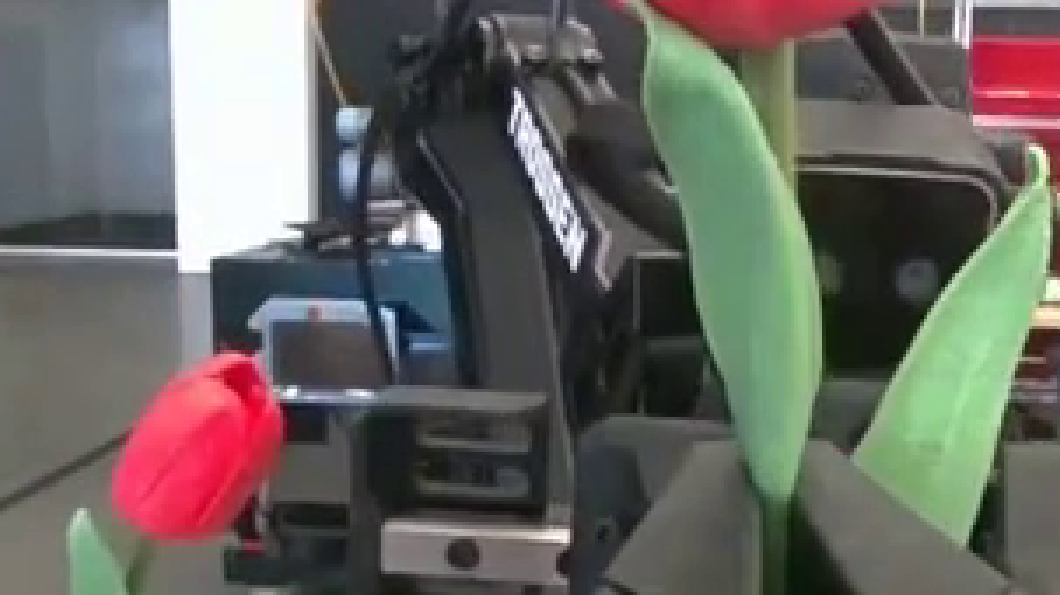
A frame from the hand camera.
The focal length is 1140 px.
Along the viewing direction, how far away is the red flower at <194, 467>?
A) 16.0 inches
B) 9.9 inches
C) 3.8 inches
D) 6.1 inches
Answer: B) 9.9 inches
How long is the red flower at <194, 467>, as best you can tell?
A) 3.4 inches
B) 0.8 inches
C) 1.7 inches
Answer: C) 1.7 inches
Width across the red flower at <194, 467>, please.
A) 4.9 inches
B) 0.6 inches
C) 2.4 inches
D) 1.2 inches
Answer: D) 1.2 inches
